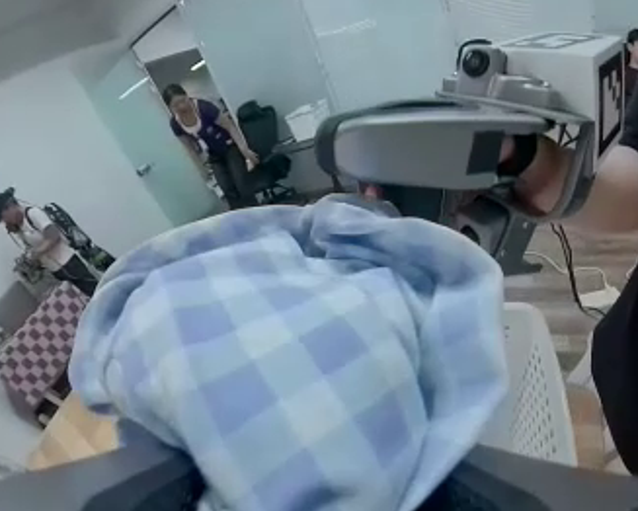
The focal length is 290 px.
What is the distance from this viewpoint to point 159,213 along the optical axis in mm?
3054

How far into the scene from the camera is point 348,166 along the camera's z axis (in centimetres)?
12.3

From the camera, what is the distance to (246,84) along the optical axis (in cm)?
281.3

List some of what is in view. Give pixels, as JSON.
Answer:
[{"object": "cloth", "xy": [295, 352]}]

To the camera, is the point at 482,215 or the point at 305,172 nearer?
the point at 482,215

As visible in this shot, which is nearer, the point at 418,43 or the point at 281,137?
the point at 418,43

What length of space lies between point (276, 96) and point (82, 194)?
2.09m

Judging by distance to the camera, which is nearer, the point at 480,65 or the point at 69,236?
the point at 480,65

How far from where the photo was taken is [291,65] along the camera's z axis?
256.2cm

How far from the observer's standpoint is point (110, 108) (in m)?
2.54

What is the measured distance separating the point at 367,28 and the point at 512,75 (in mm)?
2717

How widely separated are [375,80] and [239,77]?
54.02 inches

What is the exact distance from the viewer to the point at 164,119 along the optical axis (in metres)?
3.11

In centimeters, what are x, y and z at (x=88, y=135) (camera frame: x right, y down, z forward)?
(-220.7, -122.6, 236.5)

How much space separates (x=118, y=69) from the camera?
2.58 metres

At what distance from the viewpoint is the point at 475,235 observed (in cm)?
17.3

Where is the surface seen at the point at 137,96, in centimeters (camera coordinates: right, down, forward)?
(-197.1, -180.6, 279.8)

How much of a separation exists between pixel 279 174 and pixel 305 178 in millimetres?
405
